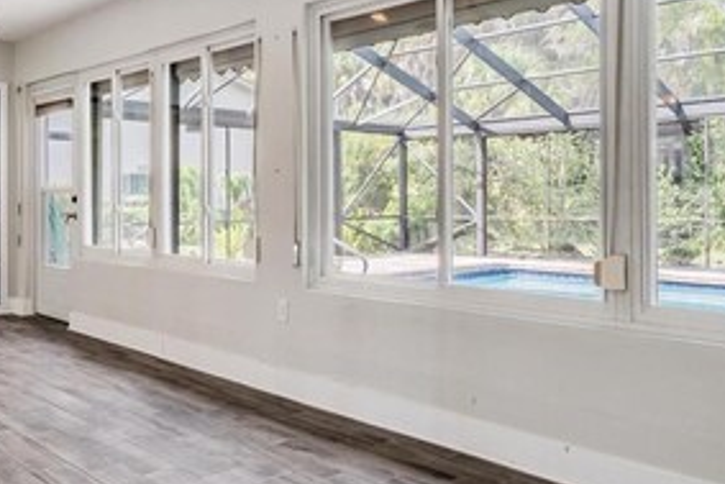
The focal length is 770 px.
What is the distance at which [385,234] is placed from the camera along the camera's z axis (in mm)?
3963

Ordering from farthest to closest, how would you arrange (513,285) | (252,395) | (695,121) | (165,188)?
(165,188)
(252,395)
(513,285)
(695,121)

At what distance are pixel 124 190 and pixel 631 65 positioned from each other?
13.3 feet

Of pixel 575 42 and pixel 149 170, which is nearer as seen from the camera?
pixel 575 42

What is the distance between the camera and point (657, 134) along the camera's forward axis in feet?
9.80

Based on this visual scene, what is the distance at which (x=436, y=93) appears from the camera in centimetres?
370

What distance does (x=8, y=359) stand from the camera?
510 cm

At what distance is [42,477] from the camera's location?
3035mm

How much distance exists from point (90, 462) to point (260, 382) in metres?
1.38

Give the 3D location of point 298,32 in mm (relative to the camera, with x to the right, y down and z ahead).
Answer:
(-363, -1154, 4191)

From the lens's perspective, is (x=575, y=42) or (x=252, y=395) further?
(x=252, y=395)

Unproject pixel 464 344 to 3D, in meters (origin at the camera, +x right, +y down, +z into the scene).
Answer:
(0.44, 0.45, 3.50)

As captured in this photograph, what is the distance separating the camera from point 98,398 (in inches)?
166

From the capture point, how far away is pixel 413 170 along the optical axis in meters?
3.85

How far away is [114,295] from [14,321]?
60.0 inches

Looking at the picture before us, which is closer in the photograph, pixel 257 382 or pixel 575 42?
pixel 575 42

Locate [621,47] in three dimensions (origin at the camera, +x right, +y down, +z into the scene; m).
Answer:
(0.97, -0.74, 3.03)

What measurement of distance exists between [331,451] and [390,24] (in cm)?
211

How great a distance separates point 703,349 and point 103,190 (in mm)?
4717

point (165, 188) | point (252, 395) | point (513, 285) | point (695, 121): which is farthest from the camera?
point (165, 188)

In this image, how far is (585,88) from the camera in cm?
319

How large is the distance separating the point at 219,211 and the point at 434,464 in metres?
2.31

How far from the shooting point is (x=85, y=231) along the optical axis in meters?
6.23
